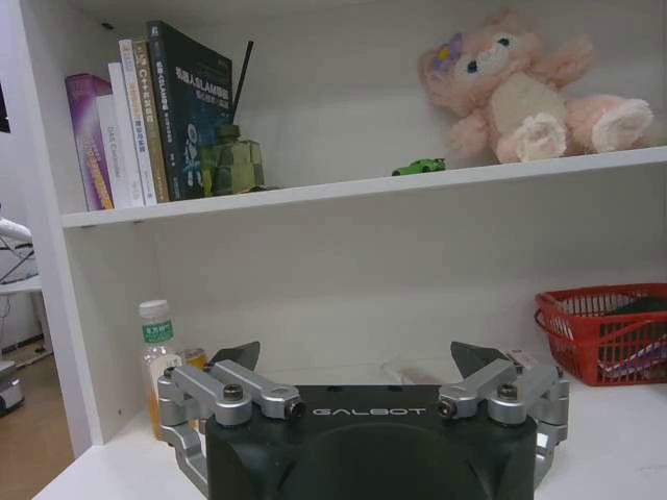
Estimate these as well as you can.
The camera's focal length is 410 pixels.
Camera distance of the red basket at (x=603, y=328) in inches? Roughly is fine. Return JSON.
Answer: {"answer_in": 24}
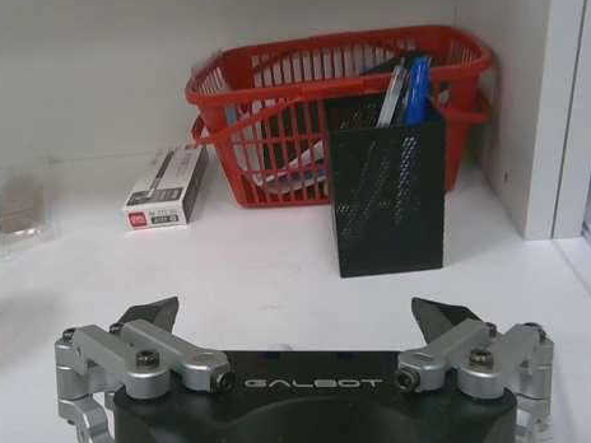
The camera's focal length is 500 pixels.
Camera distance of the red basket at (x=310, y=94) in inches? Roughly is fine. Return JSON.
Answer: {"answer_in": 14}
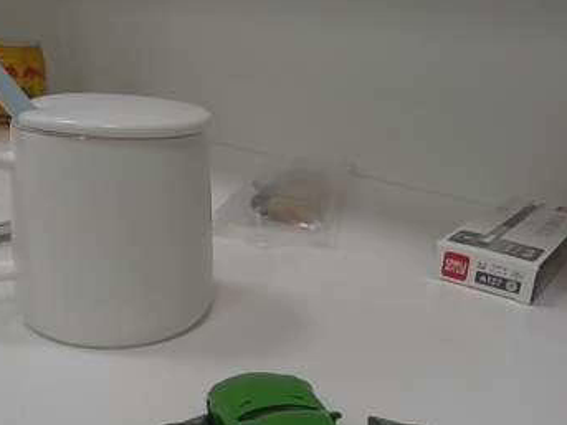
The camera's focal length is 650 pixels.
Camera distance of the spot at (x=432, y=197) in inches? Roughly is fine. Return JSON.
Answer: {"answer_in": 22}
